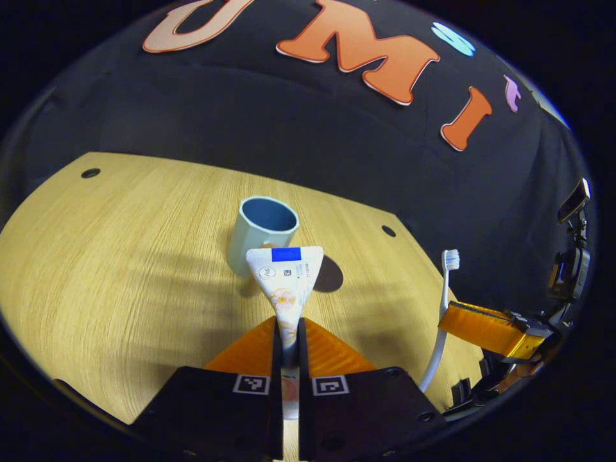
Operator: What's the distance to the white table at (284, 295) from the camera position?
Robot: I don't see any white table in this image.
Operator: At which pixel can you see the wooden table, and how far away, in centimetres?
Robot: (118, 269), 18.7 cm
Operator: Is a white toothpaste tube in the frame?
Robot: Yes.
